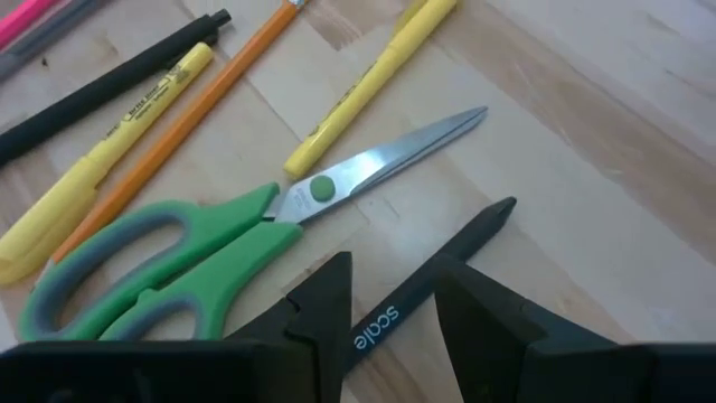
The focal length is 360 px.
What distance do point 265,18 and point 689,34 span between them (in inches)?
8.29

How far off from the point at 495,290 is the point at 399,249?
6.5 centimetres

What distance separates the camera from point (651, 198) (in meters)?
0.145

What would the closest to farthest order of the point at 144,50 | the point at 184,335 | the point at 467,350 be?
the point at 467,350, the point at 184,335, the point at 144,50

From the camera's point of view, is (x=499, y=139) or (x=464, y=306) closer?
(x=464, y=306)

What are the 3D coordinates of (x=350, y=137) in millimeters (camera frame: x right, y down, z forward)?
(-4, -30, 163)

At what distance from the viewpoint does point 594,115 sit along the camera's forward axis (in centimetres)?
16.0

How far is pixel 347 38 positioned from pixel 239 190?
0.312 feet

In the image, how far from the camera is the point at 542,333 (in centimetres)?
6.1

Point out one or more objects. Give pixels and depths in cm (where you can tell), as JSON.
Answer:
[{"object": "scissors", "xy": [218, 249], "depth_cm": 14.0}, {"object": "black pen", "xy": [431, 278]}]

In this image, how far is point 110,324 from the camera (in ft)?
0.425

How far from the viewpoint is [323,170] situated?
15.1 cm

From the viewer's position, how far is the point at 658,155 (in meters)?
0.151

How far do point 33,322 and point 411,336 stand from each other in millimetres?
135

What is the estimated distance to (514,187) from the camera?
0.491 ft

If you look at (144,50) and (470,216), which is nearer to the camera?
(470,216)

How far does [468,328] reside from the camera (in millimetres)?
80

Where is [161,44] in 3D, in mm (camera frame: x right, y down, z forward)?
(-98, -80, 180)
